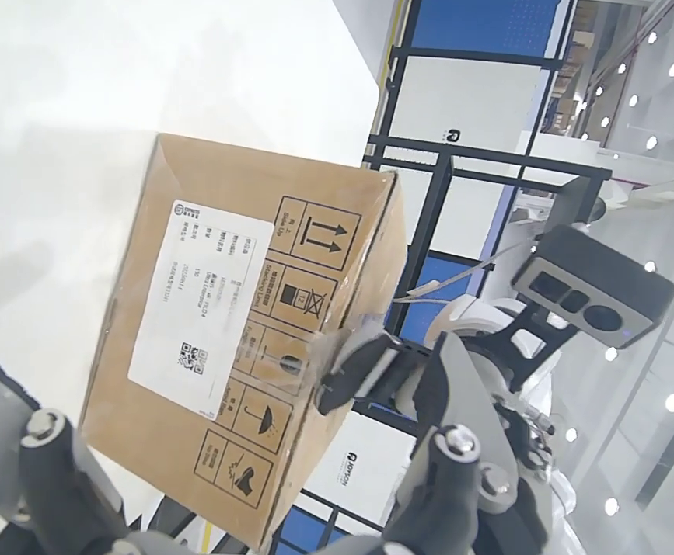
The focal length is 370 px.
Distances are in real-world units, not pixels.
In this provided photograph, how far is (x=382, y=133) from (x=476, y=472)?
125.99 inches

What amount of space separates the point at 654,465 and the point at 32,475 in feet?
17.712

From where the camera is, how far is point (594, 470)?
448.0 cm

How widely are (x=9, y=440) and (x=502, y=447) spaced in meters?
0.110

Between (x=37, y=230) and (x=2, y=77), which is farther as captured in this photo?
(x=37, y=230)

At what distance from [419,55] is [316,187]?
316.8 cm

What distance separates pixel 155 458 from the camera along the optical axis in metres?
0.224

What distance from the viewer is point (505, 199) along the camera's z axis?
2922 mm

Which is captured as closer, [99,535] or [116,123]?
[99,535]

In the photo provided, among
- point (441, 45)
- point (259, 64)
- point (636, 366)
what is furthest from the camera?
point (636, 366)

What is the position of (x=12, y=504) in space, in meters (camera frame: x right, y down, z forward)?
(-0.063, 0.045, 0.056)

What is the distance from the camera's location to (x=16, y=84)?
5.86 inches

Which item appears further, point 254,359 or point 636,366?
point 636,366

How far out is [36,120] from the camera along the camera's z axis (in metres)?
0.161

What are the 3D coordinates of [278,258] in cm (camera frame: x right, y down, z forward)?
(-3.3, -1.1, 21.3)

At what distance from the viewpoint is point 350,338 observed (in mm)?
238

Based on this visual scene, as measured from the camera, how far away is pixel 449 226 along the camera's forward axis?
3024mm

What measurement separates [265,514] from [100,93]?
26.6 centimetres

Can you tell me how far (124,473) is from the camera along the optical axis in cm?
30.3

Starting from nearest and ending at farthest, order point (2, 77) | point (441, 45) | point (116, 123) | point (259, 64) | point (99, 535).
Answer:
point (99, 535), point (2, 77), point (116, 123), point (259, 64), point (441, 45)

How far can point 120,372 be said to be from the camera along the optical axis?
0.229 metres

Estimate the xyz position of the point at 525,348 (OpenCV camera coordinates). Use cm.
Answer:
(13.2, 5.1, 28.7)

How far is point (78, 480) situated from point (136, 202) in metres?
0.214
